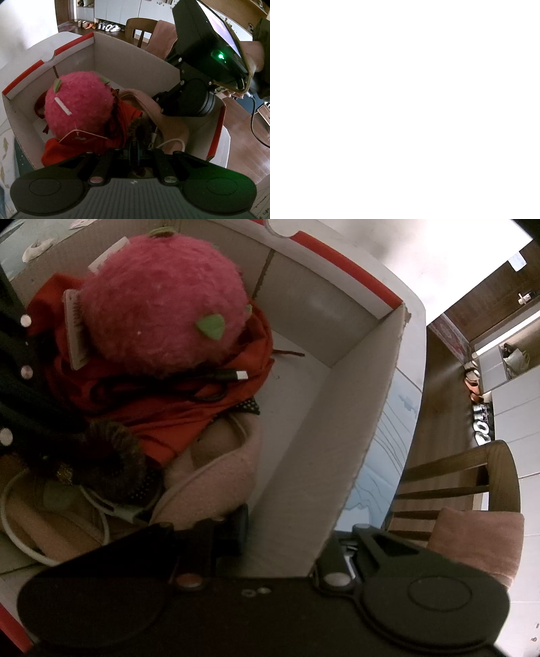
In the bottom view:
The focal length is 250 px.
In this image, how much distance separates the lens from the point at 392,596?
5.0cm

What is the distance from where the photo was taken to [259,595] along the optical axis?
54mm

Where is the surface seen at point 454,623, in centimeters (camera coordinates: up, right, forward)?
(-3.8, 4.0, 3.5)

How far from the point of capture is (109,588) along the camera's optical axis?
0.047 metres

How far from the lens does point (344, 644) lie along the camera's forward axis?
37 millimetres

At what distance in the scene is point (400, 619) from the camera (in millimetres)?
41

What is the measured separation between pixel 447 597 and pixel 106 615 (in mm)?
81

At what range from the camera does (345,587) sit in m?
0.057

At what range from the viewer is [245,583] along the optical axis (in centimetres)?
5.9

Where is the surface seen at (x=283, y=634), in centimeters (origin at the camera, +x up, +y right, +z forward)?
(-3.6, 0.2, 4.1)

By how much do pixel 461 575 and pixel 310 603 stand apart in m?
0.050

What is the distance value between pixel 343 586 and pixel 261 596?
2.1 centimetres

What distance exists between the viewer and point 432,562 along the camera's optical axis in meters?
0.064

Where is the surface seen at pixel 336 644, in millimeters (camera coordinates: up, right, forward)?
(-37, 12, 38)

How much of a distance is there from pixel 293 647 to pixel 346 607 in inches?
0.68
